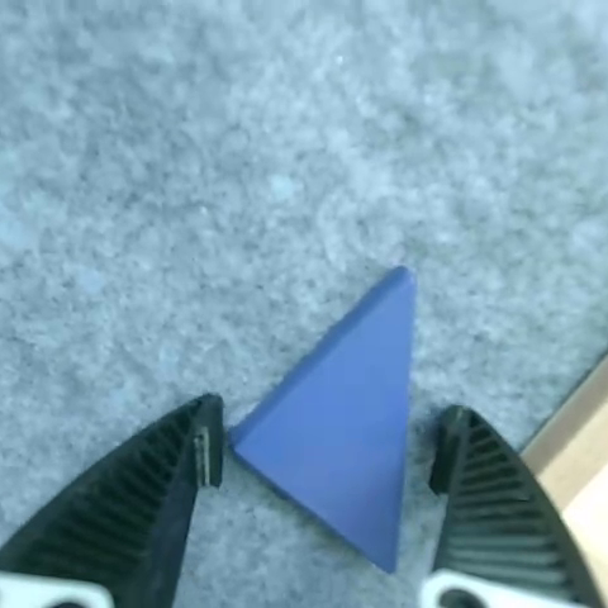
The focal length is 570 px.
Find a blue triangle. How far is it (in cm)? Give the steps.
Location: (326, 437)
Edge pixels: (255, 410), (407, 420)
Span in the image = sqrt((407 - 255)^2 + (420 - 410)^2) = 152 px
Real span: about 3.0 cm
Depth = focal length * real span / span in the image = 570 * 3.0 / 152 = 11.2 cm
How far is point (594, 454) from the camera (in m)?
0.11
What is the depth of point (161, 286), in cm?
11.4
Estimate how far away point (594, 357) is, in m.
0.11
